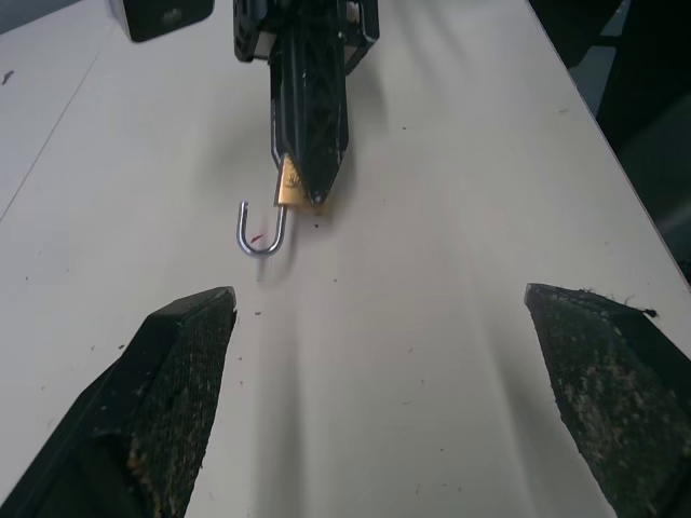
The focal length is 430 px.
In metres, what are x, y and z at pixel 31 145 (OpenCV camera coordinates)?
(-0.262, -0.097, 0.351)

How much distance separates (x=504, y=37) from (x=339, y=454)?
8.98 inches

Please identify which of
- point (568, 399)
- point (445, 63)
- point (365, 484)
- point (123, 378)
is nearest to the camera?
point (123, 378)

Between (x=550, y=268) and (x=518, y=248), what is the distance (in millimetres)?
13

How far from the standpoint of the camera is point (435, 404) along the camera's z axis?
142 millimetres

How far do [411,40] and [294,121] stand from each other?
12.8 cm

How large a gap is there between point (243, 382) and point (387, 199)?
10.0cm

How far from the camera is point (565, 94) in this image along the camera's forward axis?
19.9 cm

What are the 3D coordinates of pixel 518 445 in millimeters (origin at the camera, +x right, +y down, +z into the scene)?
(52, 56, 128)

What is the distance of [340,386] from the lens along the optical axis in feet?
0.508

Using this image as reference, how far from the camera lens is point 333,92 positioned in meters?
0.172

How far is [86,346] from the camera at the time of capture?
20.2 cm

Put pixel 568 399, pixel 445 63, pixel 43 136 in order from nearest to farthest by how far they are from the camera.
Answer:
pixel 568 399 → pixel 445 63 → pixel 43 136

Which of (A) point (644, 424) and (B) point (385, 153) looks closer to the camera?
(A) point (644, 424)

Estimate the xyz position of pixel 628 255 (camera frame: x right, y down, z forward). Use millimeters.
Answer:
(100, -2, 150)

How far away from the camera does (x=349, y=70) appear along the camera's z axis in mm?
199

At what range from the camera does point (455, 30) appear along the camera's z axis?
0.248 m

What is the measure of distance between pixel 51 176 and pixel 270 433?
274mm

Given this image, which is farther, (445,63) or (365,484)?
(445,63)

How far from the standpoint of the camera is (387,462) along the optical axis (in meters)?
0.137

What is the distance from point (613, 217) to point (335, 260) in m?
0.110

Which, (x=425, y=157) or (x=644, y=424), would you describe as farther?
(x=425, y=157)

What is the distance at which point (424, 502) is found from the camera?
127 millimetres
